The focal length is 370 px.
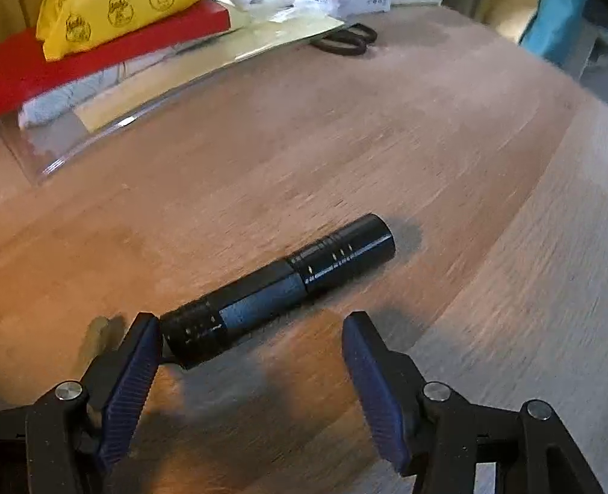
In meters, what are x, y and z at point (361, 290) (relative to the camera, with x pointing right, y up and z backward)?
(0.022, -0.017, -0.141)

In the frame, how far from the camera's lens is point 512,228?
16.3cm

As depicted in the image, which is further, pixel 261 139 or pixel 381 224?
pixel 261 139

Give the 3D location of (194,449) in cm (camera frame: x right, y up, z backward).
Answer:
(-3.3, -6.6, -10.3)

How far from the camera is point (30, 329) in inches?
4.63

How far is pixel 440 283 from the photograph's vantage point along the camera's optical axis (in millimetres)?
144

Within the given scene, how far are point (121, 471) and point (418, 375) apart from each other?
0.316ft

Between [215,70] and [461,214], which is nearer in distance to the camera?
[461,214]

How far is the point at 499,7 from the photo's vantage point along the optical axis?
649 millimetres

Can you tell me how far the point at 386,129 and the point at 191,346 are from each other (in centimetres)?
15.1

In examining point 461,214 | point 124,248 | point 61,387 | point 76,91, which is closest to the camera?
point 61,387

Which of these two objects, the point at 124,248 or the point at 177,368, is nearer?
the point at 177,368

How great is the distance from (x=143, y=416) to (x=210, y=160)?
121 millimetres

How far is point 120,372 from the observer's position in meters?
0.080

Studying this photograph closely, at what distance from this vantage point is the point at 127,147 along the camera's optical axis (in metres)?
0.177

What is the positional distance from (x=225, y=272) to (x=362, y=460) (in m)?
0.086

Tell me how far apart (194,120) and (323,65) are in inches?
3.94

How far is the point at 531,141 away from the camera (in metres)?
0.203

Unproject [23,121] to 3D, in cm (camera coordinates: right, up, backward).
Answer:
(-17.3, 7.7, -17.4)

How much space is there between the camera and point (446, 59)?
25.2cm

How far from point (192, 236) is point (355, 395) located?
0.090 m

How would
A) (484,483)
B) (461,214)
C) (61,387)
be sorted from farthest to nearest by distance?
(461,214)
(484,483)
(61,387)

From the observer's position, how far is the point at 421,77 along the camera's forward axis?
23.2 cm
